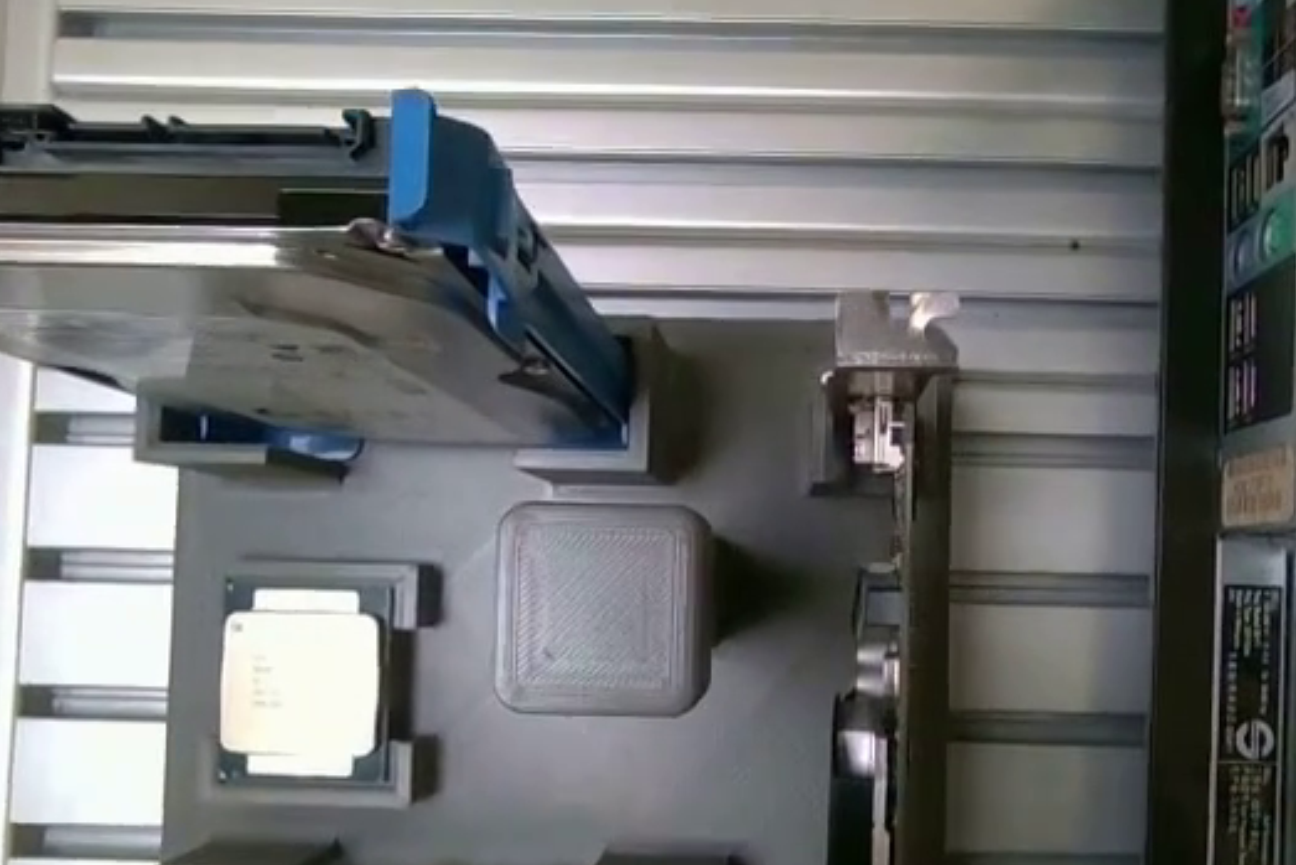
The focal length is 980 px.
How wide do my fingers need to spread to hold the grey square block? Roughly is fine.
=> 3 centimeters
what is distance of the square processor chip to the camera
Roughly is fine.
=> 25 centimeters
Estimate the camera's range to the gpu. Roughly is fine.
=> 20 centimeters
What's the straight distance from the grey fixture tray seen at (x=769, y=749) over to the grey square block seen at (x=603, y=610)? Roughly is fine.
=> 15 centimeters
